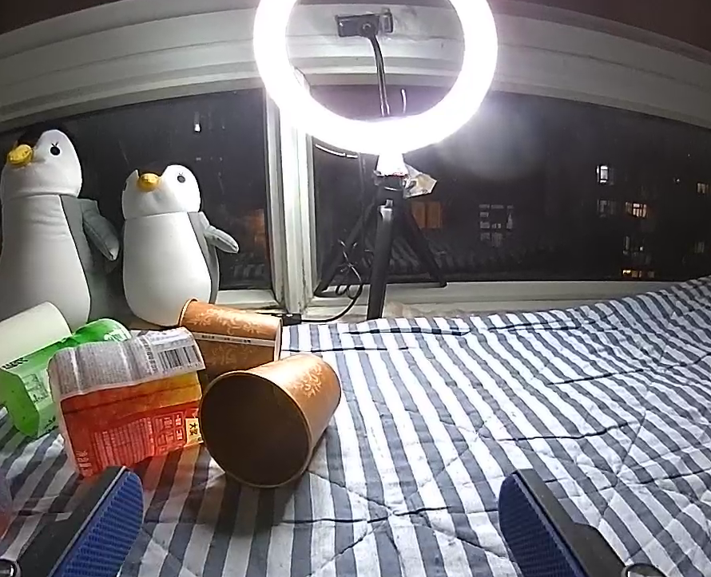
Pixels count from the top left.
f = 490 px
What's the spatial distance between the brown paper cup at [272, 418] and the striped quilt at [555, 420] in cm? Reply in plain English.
I'd say 21.7 cm.
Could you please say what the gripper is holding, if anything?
Nothing
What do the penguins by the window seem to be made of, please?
Soft plush fabric
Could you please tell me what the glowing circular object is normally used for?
Lighting for photos or videos
